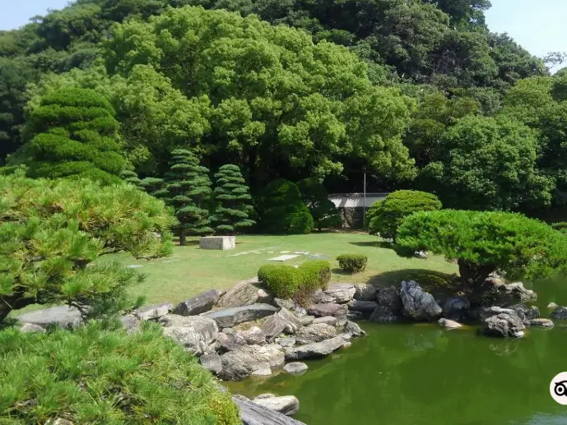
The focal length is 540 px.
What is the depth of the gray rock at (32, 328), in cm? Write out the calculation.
Edges: (20, 328), (45, 329)
Actual size ≈ 34.9 cm
Size in pixels = √((45 − 20)² + (329 − 328)²) = 25 px
Distance from the camera = focal length × actual size / size in pixels = 540 × 34.9 / 25 = 753.8 cm
